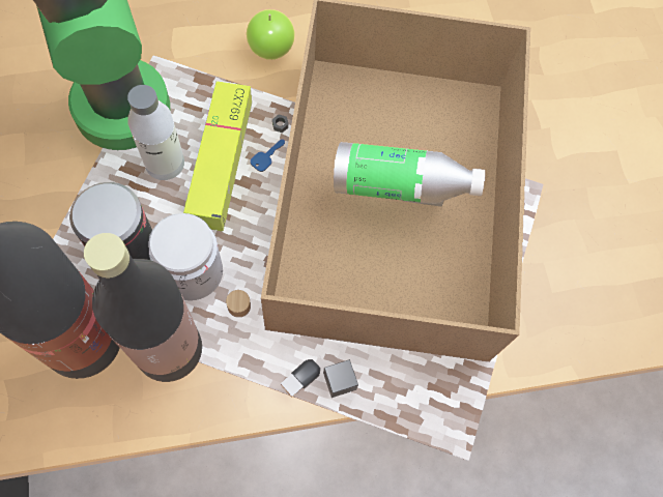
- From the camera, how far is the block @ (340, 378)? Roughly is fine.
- 0.79 m
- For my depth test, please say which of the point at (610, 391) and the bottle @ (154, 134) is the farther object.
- the point at (610, 391)
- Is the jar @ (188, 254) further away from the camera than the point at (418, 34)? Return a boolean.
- false
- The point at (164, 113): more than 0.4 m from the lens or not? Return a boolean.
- true
